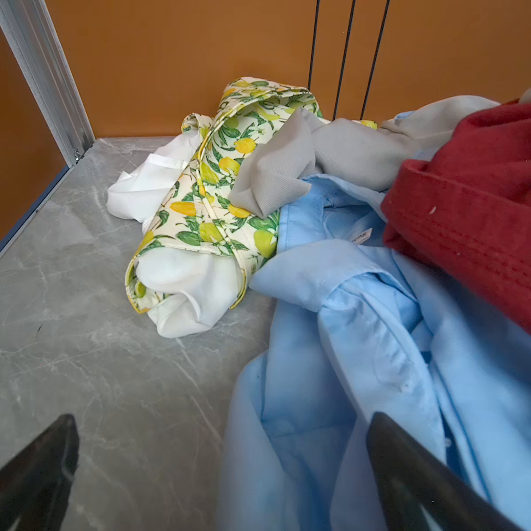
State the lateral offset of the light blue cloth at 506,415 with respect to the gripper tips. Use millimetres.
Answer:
103 mm to the right
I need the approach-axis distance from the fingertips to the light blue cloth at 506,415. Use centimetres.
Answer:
~1.0 cm
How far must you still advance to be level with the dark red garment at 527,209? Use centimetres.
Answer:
~4.2 cm
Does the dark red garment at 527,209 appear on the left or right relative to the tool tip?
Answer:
Right
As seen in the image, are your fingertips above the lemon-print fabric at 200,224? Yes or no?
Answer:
No
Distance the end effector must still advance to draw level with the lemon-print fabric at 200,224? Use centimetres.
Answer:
~15.4 cm
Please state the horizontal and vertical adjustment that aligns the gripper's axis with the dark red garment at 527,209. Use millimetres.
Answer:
113 mm to the right and 55 mm up
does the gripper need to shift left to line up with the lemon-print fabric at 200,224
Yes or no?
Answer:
Yes
